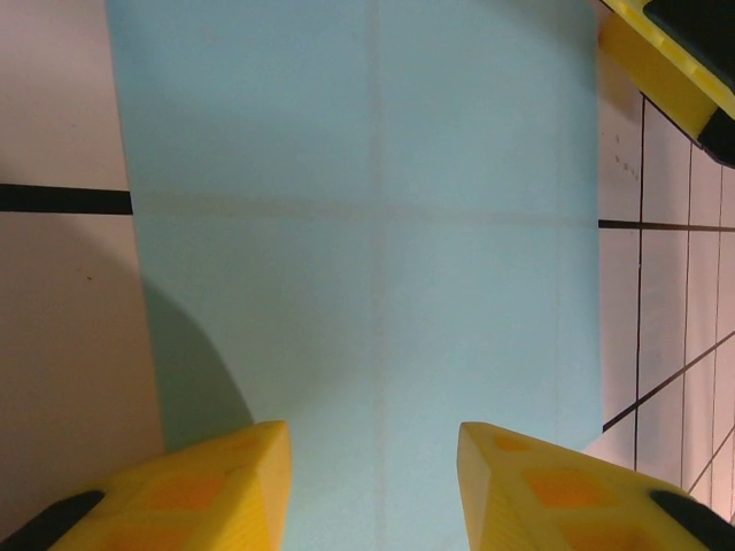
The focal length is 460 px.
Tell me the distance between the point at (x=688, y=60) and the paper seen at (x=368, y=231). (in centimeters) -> That's roughly 8.2 centimeters.
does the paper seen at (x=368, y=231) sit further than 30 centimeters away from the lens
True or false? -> false
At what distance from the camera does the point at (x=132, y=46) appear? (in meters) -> About 0.075 meters.
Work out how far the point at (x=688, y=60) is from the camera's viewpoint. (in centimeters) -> The point at (x=688, y=60) sits about 10.1 centimeters away.
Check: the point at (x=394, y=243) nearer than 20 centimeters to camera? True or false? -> true
